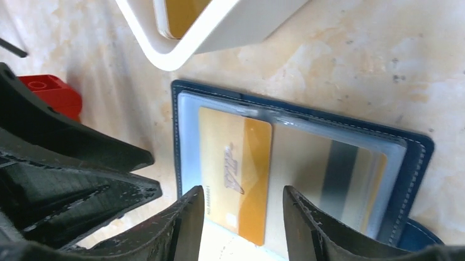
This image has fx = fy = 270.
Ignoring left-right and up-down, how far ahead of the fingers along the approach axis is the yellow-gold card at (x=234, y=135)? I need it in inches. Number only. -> 1.5
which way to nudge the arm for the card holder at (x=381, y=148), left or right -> right
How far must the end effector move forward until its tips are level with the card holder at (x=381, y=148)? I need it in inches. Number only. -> 0.2
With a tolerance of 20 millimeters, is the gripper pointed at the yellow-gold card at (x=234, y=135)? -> Yes
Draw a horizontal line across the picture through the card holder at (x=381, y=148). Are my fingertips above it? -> No
